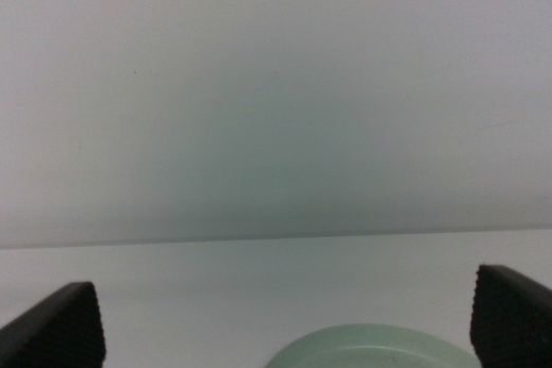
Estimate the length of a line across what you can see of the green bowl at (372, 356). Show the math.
Real size ~ 15.8 cm
Opposite edges: (277, 353), (468, 353)
Size in the image = 468 - 277 = 191 px
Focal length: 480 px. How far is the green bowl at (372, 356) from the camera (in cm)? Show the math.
Depth = focal length * real size / size in the image = 480 * 15.8 / 191 = 39.7 cm
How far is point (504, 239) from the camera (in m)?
0.605
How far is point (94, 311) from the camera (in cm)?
11.6
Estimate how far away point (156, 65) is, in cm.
59.6
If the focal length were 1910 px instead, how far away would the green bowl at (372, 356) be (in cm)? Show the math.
Depth = focal length * real size / size in the image = 1910 * 15.8 / 191 = 158.0 cm
